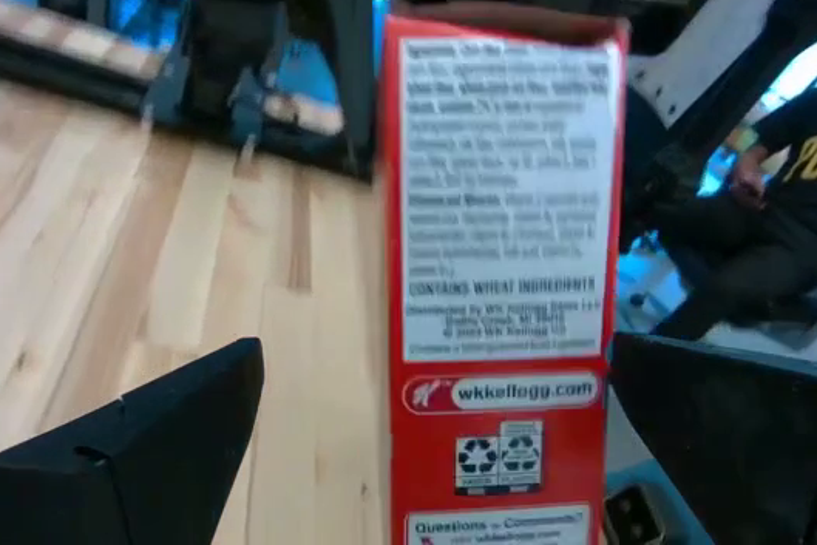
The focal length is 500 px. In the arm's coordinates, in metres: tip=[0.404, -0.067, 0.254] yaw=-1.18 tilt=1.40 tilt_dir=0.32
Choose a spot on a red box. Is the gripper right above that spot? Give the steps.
Red box: pixel (502, 104)
Going straight down, the gripper lands at: (422, 381)
Error right in the image ≈ -0.006 m, ignoring height (the point only appears right of the landing spot because of the viewpoint)
Error up in the image ≈ 0.024 m
Image right, in the arm's axes = (cos(yaw), sin(yaw)) = (cos(-1.18), sin(-1.18)) = (0.381, -0.925)
Image up, in the arm's axes = (-sin(yaw), cos(yaw)) = (0.925, 0.381)
Move = error right × image right + error up × image up = -0.006 × (0.381, -0.925) + 0.024 × (0.925, 0.381) = (0.020, 0.015) m
Target = tip + move = (0.404, -0.067) + (0.020, 0.015) = (0.424, -0.052) m
Distance to move = √(0.020² + 0.015²) = 0.025 m
Lined up (within 0.02 m)? 0.025 ≥ 0.02, so no
